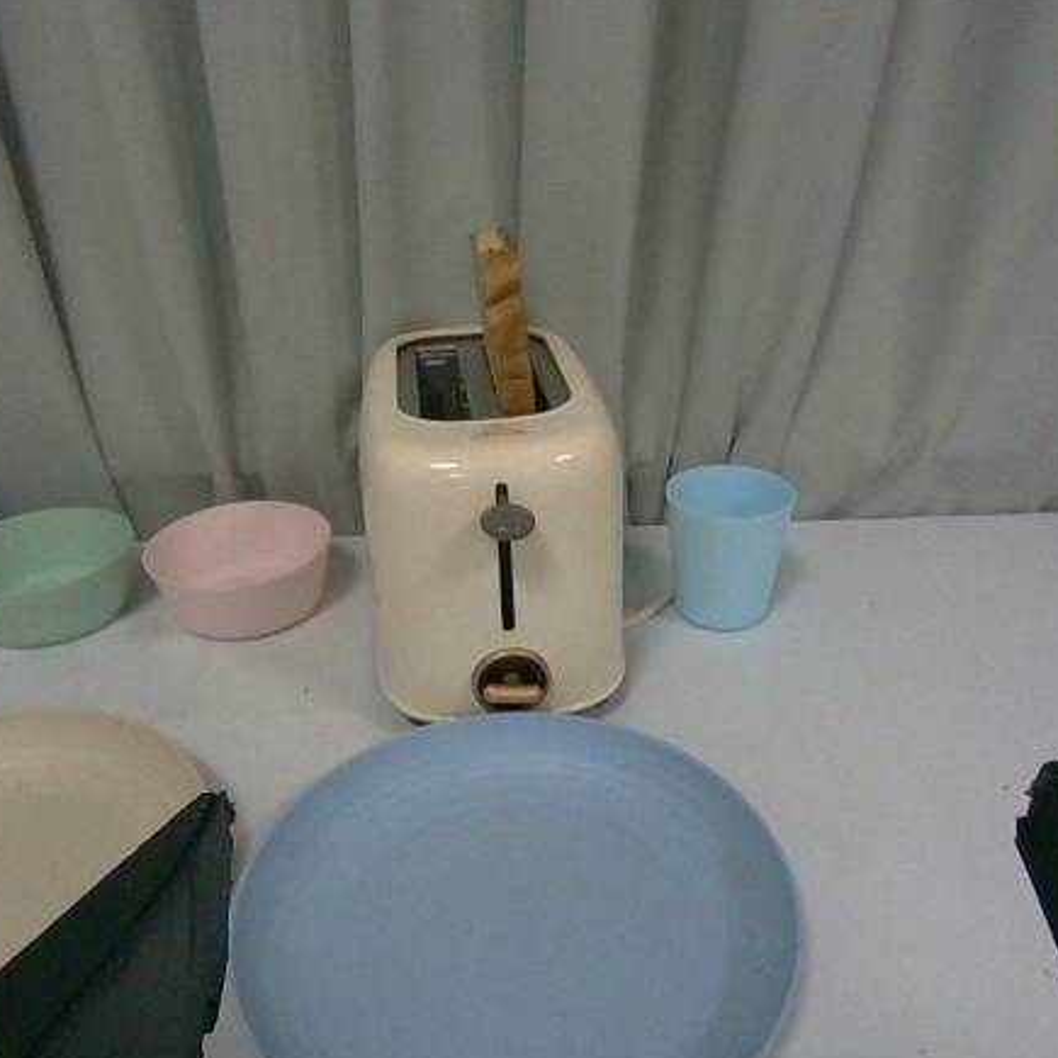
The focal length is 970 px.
Operator: To carry something from the cream toaster over to the blue cup, which direction in the camera image does the arm travel, left or right?
[A] right
[B] left
Robot: [A]
Operator: Which would you need a smaller bag to carry, the cream toaster or the blue cup?
[A] the blue cup
[B] the cream toaster
Robot: [A]
Operator: Standing equally far from each, which of the cream toaster or the blue cup would call for the shorter focal length to fill the shot?
[A] the cream toaster
[B] the blue cup
Robot: [A]
Operator: Coming at the cream toaster from the same side as the blue cup: is that the right or left in the camera image?
[A] right
[B] left
Robot: [A]
